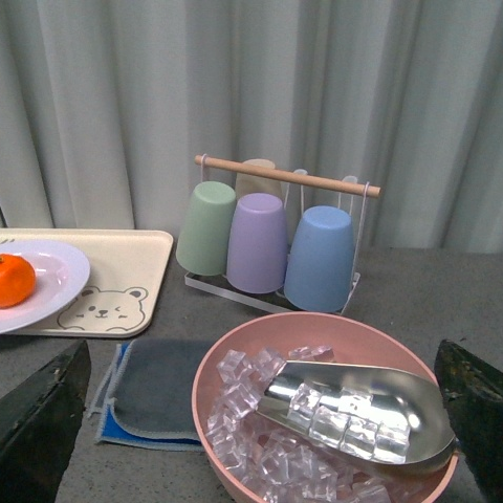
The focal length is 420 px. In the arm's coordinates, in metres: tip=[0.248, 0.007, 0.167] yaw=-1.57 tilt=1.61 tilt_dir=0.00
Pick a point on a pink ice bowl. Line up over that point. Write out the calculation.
Pink ice bowl: pixel (230, 362)
Spot straight below the gripper: below the image
Gap right in the image ≈ -0.005 m
Gap up in the image ≈ 0.212 m
Image right, in the arm's axes = (cos(yaw), sin(yaw)) = (cos(-1.57), sin(-1.57)) = (0.001, -1.000)
Image up, in the arm's axes = (-sin(yaw), cos(yaw)) = (1.000, 0.001)
Move = gap right * image right + gap up * image up = -0.005 * (0.001, -1.000) + 0.212 * (1.000, 0.001) = (0.212, 0.005) m
Target = tip + move = (0.248, 0.007) + (0.212, 0.005) = (0.460, 0.012) m
Length of the move = sqrt(0.212^2 + 0.005^2) = 0.212 m
Lined up already (within 0.02 m)? 0.212 >= 0.02, so no
